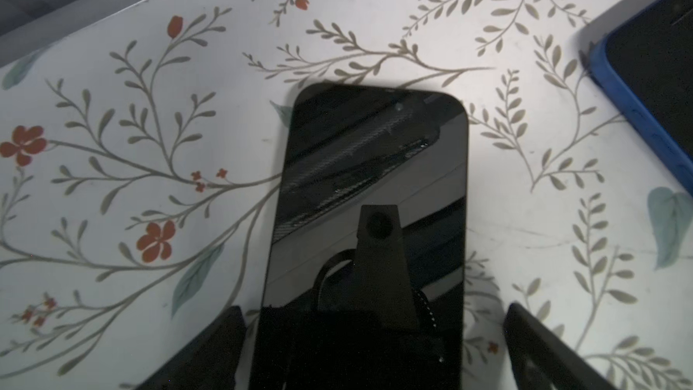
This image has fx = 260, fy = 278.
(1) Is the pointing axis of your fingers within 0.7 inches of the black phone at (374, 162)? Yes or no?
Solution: no
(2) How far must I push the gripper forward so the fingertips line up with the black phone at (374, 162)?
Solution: 36 millimeters forward.
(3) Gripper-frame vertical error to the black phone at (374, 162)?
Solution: 41 millimeters up.
